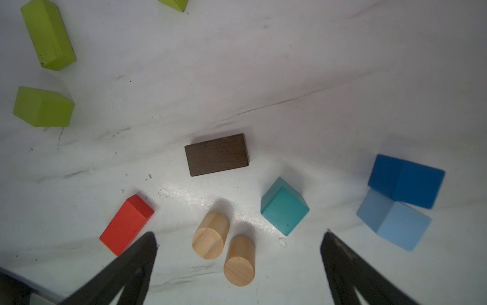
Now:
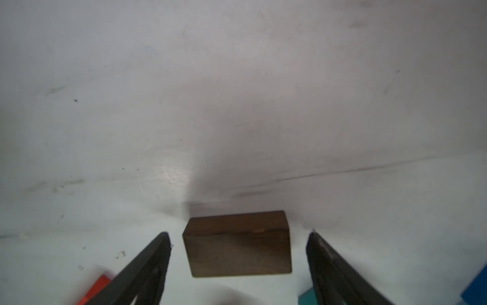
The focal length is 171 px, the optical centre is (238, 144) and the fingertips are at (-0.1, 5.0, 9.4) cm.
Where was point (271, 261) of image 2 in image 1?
[235, 158]
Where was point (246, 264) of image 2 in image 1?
[221, 162]
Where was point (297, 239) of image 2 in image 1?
[253, 153]
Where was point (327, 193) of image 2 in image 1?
[267, 119]
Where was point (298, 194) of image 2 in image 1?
[250, 121]
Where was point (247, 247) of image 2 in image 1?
[220, 149]
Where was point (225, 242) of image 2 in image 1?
[207, 147]
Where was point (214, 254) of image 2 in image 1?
[202, 157]
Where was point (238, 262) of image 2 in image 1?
[216, 161]
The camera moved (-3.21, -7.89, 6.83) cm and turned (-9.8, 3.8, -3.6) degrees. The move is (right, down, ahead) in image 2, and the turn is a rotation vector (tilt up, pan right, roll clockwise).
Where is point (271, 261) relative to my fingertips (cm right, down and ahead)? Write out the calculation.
Same point in image 1: (235, 158)
Lens distortion: small
Corrected for the turn = (235, 158) rotated by (9.8, -3.8, 3.6) degrees = (224, 128)
Disparity in y = 128 - 261 = -133 px
Pixels from centre = 128 - 144 = -16 px
Depth = (focal length * move down - pixels from centre * move ahead) / disparity = (171 * (-7.89) - (-16) * 6.83) / (-133) = (-1349.19 - (-109.28)) / (-133) = -1239.91 / (-133) = 9.3 cm
Right of the camera ≈ 1.9 cm
Down from the camera ≈ 6.0 cm
From the fingertips = (right, down, depth) - fingertips = (1.9, 6.0, 9.3) - (-0.1, 5.0, 9.4) = (2.0, 1.0, -0.1) cm
Between the fingers? yes
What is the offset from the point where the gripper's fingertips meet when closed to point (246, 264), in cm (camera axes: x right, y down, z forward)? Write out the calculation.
Same point in image 1: (221, 162)
Lens distortion: small
Corrected for the turn = (221, 162) rotated by (9.8, -3.8, 3.6) degrees = (209, 131)
Disparity in y = 131 - 264 = -133 px
Pixels from centre = 131 - 144 = -13 px
Depth = (focal length * move down - pixels from centre * move ahead) / disparity = (171 * (-7.89) - (-13) * 6.83) / (-133) = (-1349.19 - (-88.79)) / (-133) = -1260.4 / (-133) = 9.5 cm
Right of the camera ≈ 0.5 cm
Down from the camera ≈ 6.2 cm
From the fingertips = (right, down, depth) - fingertips = (0.5, 6.2, 9.5) - (-0.1, 5.0, 9.4) = (0.6, 1.2, 0.1) cm
Between the fingers? maybe
